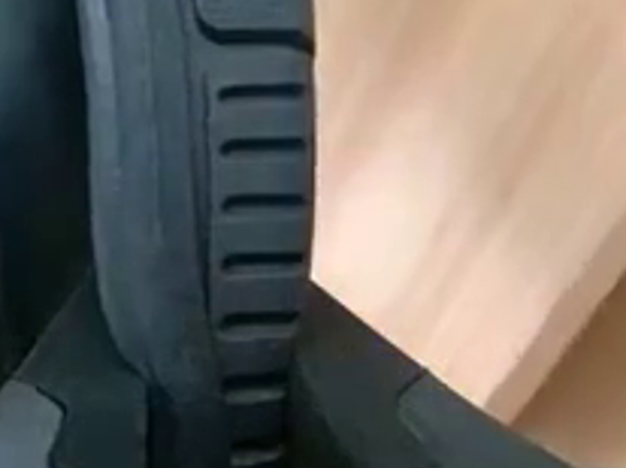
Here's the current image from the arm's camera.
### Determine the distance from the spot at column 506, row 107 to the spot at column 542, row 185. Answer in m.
Around 0.017 metres.

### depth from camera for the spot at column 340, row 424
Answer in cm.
Around 7.1 centimetres.

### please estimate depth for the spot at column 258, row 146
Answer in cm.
Around 8.2 centimetres.

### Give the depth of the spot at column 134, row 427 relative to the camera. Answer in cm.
Around 6.8 centimetres.

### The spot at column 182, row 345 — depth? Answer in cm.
Around 7.9 centimetres.

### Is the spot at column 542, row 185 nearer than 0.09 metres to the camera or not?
No.

